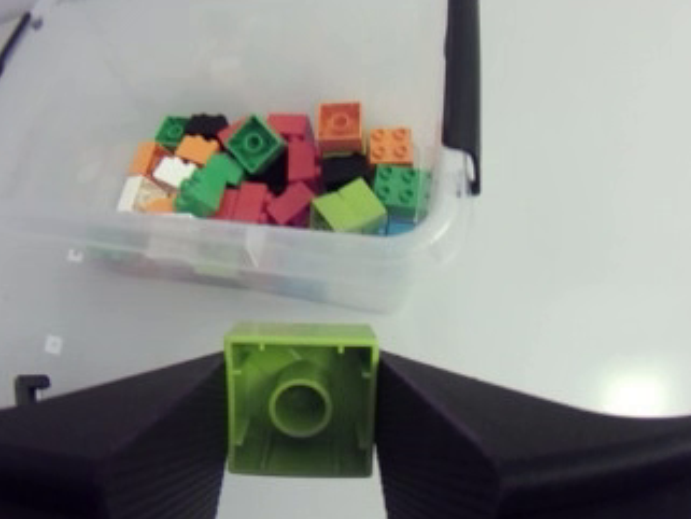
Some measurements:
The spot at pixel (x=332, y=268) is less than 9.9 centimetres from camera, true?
No.
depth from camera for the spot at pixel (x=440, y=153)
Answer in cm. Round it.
17 centimetres.
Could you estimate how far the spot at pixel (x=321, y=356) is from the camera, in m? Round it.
0.10 metres.
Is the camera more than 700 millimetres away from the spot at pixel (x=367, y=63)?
No.
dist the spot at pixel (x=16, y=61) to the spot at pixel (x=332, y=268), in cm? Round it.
25 centimetres.
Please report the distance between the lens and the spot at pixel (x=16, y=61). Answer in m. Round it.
0.24 metres.
